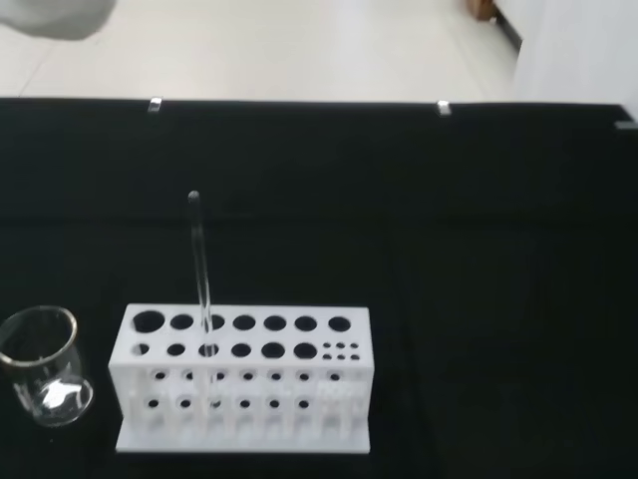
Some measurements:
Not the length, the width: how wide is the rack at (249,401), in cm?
About 13.2 cm across.
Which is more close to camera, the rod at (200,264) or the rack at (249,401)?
The rod is the nearer one.
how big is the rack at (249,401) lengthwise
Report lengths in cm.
It comes to about 22.8 cm.
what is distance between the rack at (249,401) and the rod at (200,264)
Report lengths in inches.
They're about 6.6 in apart.
